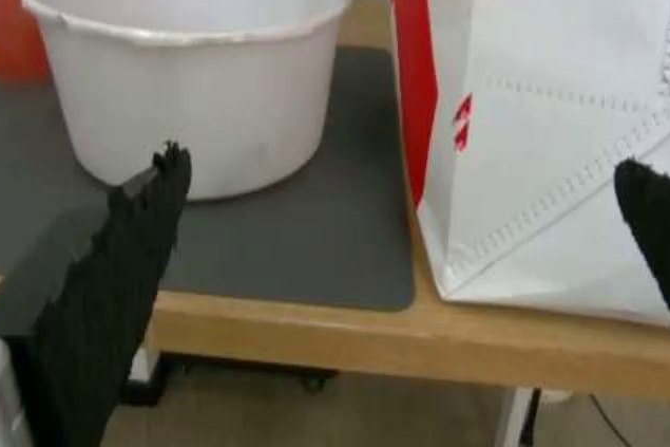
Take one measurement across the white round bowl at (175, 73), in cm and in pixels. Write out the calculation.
Real size ≈ 17.9 cm
Endpoints: (51, 69), (330, 79)
Size in pixels = √((330 - 51)² + (79 - 69)²) = 279 px
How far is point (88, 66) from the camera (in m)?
0.298
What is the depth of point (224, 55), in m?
0.295
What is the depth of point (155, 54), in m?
0.286
